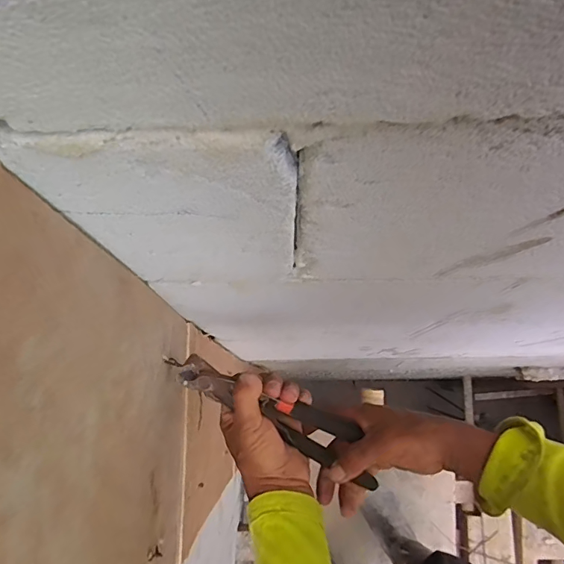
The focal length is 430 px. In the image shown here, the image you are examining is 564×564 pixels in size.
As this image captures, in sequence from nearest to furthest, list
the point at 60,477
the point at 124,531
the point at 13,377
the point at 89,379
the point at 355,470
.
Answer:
the point at 13,377 < the point at 60,477 < the point at 89,379 < the point at 124,531 < the point at 355,470

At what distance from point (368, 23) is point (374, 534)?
125.2 centimetres

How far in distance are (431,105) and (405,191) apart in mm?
64

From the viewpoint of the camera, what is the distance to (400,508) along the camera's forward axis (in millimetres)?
1107

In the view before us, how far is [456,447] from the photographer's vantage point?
0.384 meters

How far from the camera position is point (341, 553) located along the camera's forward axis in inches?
43.96

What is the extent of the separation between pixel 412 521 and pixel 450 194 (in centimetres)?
115.5

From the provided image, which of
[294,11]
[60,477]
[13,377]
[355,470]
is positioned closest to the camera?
[294,11]

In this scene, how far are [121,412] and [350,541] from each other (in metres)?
1.070

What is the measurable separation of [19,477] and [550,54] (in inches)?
8.82

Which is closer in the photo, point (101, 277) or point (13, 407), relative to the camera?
point (13, 407)

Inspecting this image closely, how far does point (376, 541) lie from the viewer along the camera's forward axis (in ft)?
3.664

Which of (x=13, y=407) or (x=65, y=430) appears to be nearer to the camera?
(x=13, y=407)

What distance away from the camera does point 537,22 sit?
96 millimetres

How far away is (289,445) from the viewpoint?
1.314 ft

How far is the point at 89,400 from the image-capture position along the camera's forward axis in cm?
23.3

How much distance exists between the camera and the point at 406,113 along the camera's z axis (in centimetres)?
12.7

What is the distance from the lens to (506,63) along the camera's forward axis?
4.24 inches

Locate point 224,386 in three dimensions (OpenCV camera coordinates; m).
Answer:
(-0.054, 0.098, 0.402)

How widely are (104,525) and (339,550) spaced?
1054 millimetres

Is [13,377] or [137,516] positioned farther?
[137,516]

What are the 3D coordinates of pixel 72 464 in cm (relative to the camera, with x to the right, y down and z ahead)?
(-10.4, 9.1, 21.3)

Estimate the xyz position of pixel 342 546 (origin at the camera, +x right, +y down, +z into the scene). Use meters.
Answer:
(0.159, 0.693, 1.122)
